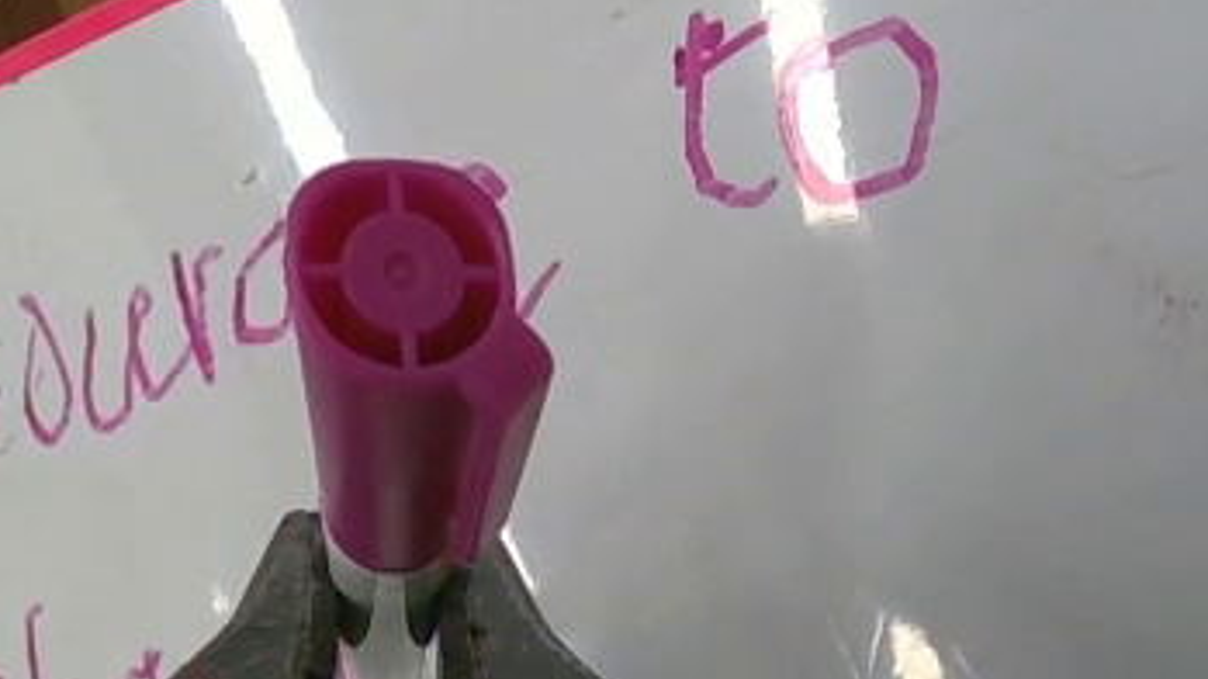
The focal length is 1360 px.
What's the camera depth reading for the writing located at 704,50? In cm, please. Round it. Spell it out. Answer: Nineteen centimetres
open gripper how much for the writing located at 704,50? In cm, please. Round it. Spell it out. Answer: Two centimetres
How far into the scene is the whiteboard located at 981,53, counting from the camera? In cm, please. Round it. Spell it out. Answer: Seventeen centimetres
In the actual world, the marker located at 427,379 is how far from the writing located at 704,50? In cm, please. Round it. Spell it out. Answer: Thirteen centimetres
